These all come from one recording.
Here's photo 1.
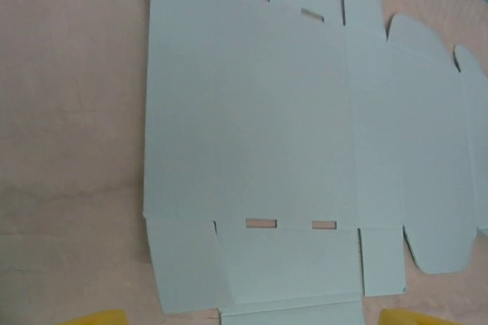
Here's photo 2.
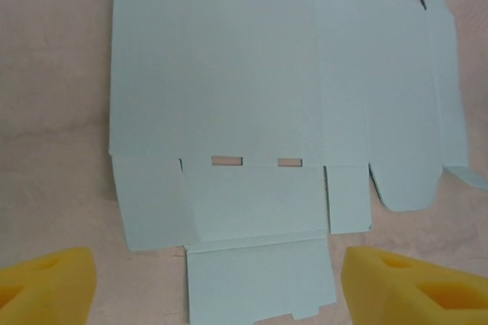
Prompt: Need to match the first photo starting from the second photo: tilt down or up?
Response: up

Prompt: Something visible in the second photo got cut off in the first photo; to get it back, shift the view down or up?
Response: down

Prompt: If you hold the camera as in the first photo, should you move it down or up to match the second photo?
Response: down

